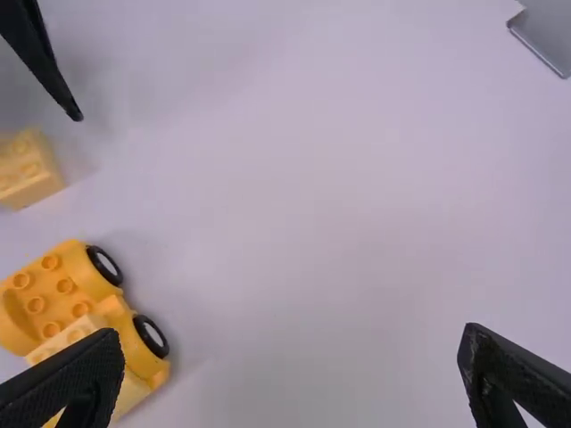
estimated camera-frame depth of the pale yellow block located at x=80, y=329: 159 mm.
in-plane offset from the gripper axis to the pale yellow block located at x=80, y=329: Left 95 mm, down 42 mm.
